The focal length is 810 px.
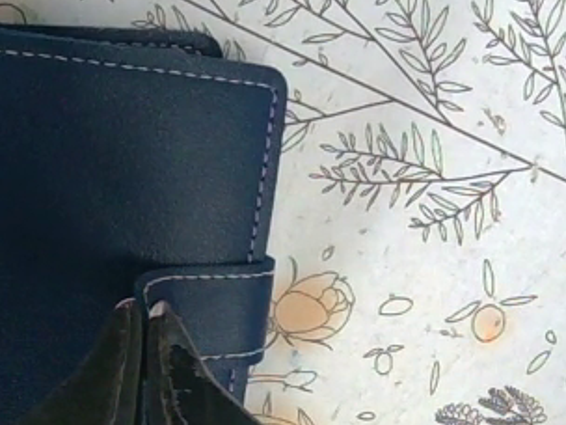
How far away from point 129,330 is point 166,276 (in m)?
0.021

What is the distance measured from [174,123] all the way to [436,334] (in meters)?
0.088

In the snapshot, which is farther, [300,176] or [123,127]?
[300,176]

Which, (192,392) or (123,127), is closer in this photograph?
(192,392)

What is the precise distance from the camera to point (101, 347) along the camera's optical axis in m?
0.121

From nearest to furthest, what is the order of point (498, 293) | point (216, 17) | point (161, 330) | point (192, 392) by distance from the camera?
1. point (192, 392)
2. point (161, 330)
3. point (216, 17)
4. point (498, 293)

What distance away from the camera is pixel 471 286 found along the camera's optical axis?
0.660 feet

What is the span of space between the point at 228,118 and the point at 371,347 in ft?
0.233

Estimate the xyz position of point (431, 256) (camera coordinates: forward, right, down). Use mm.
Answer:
(196, 33, 10)

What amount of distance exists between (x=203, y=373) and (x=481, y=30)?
11.4 cm

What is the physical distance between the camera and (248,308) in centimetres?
16.0

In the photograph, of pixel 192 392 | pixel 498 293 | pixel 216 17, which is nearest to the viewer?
pixel 192 392

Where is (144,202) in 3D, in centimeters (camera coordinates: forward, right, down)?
(15.1, -2.7, -0.2)

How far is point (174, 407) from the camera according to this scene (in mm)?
96

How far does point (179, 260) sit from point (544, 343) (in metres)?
0.104

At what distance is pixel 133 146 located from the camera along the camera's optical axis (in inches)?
5.85

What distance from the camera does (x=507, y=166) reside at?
199 millimetres

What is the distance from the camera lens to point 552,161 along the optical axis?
0.665 ft

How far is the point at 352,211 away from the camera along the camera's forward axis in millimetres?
186

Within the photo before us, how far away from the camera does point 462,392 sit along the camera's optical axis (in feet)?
0.676

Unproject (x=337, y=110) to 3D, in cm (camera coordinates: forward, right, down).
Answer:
(18.1, 1.1, -2.2)

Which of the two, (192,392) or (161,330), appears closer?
(192,392)

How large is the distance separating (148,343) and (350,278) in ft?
0.241
